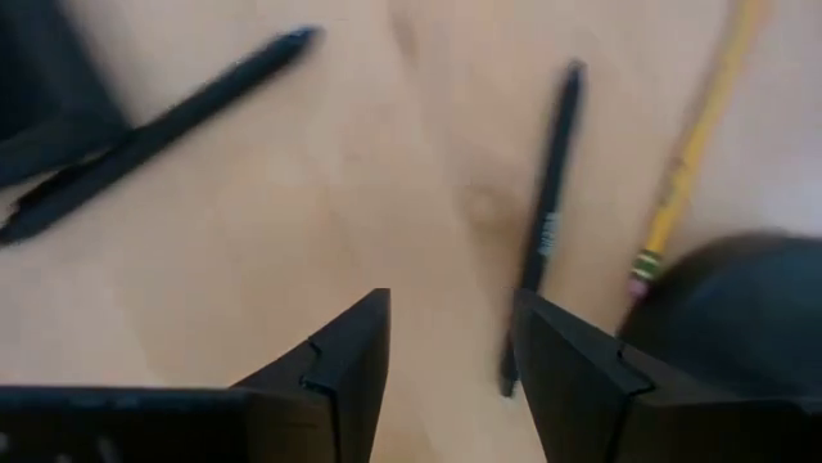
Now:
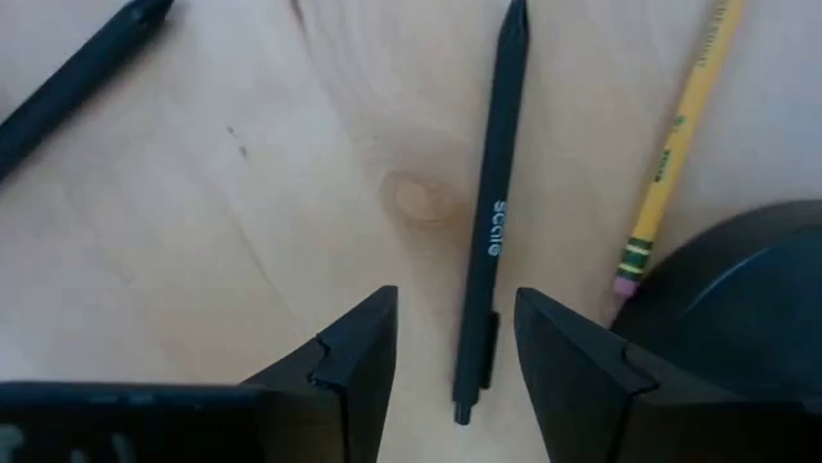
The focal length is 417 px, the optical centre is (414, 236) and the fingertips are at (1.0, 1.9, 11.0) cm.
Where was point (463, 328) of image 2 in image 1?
[512, 314]
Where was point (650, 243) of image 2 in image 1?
[659, 255]
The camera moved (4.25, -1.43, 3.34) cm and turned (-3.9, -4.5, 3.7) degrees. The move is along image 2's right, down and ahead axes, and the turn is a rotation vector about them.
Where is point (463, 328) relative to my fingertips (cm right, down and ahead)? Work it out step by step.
Match in image 1: (512, 314)
Lens distortion: small
Without the rotation = (512, 314) rotated by (3.9, 4.5, -3.7) degrees = (550, 279)
Parallax in x = 550 - 463 = 87 px
Pixels from centre = 550 - 414 = 136 px
Depth = (focal length * move right - pixels from centre * move ahead) / parallax = (417 * 4.25 - 136 * 3.34) / 87 = (1772.25 - 454.24) / 87 = 1318.01 / 87 = 15.1 cm
Right of the camera = (x - centre x) * depth / focal length = (463 - 414) * 15.1 / 417 = 1.8 cm
Down from the camera = (y - centre y) * depth / focal length = (328 - 236) * 15.1 / 417 = 3.3 cm
Offset = (right, down, depth) - fingertips = (1.8, 3.3, 15.1) - (1.0, 1.9, 11.0) = (0.8, 1.4, 4.1) cm
Between the fingers? no
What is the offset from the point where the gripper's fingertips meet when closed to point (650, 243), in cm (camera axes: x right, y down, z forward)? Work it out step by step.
Match in image 1: (659, 255)
Lens distortion: small
Without the rotation = (659, 255) rotated by (3.9, 4.5, -3.7) degrees = (705, 209)
Parallax in x = 705 - 650 = 55 px
Pixels from centre = 705 - 414 = 291 px
Depth = (focal length * move right - pixels from centre * move ahead) / parallax = (417 * 4.25 - 291 * 3.34) / 55 = (1772.25 - 971.94) / 55 = 800.31 / 55 = 14.6 cm
Right of the camera = (x - centre x) * depth / focal length = (650 - 414) * 14.6 / 417 = 8.3 cm
Down from the camera = (y - centre y) * depth / focal length = (243 - 236) * 14.6 / 417 = 0.2 cm
Offset = (right, down, depth) - fingertips = (8.3, 0.2, 14.6) - (1.0, 1.9, 11.0) = (7.3, -1.7, 3.6) cm
Between the fingers? no
